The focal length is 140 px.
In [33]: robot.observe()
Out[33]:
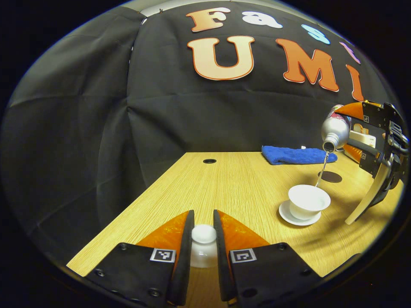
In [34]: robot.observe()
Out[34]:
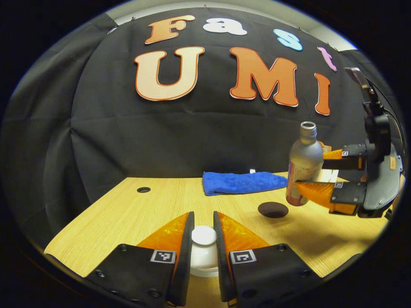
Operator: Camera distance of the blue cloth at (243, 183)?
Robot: about 49.7 cm
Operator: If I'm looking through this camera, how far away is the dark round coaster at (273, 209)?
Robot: about 33.7 cm
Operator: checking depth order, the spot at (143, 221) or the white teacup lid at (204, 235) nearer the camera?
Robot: the white teacup lid at (204, 235)
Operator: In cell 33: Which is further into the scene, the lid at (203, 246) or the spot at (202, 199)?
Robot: the spot at (202, 199)
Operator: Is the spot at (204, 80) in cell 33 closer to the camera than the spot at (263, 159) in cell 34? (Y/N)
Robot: Y
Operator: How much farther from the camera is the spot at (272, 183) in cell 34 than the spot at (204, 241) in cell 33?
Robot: 39.2 cm
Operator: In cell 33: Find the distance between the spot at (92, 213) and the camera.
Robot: about 33.7 cm
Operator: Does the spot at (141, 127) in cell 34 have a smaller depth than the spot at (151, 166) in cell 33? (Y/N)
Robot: Y
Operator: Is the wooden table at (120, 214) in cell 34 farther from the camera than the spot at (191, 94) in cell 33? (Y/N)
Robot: N
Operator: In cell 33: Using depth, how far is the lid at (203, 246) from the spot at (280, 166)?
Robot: about 48.0 cm
